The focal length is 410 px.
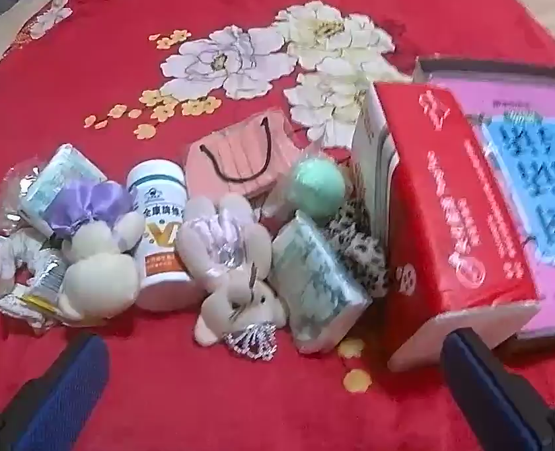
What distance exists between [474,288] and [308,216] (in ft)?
0.401

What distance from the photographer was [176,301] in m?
0.263

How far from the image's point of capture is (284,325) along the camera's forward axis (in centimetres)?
25.1

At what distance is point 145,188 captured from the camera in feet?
0.945

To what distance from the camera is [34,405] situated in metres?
0.073

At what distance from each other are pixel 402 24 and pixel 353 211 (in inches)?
12.84

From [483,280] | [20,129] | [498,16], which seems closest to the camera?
[483,280]

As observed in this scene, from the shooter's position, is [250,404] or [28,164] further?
[28,164]

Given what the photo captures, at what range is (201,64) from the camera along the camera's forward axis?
448 millimetres

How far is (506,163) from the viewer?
1.047 feet

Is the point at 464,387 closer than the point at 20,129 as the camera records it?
Yes

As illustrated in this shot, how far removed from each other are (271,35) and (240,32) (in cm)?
4.4

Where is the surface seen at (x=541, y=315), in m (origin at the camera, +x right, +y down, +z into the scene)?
(0.187, 0.065, 0.239)

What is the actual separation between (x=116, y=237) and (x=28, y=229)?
0.118 metres

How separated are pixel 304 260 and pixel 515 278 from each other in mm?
120

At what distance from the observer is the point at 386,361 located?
0.753ft

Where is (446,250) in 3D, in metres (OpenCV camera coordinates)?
(0.084, 0.013, 0.189)

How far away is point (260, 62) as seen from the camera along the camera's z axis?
435 mm

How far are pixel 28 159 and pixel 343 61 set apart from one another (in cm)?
36.6

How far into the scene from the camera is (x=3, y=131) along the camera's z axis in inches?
16.51

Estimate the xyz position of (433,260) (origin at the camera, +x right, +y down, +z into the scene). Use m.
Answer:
(0.076, 0.017, 0.187)

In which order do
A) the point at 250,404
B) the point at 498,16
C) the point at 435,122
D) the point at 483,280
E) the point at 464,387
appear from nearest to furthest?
1. the point at 464,387
2. the point at 483,280
3. the point at 250,404
4. the point at 435,122
5. the point at 498,16

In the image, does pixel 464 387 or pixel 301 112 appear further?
pixel 301 112
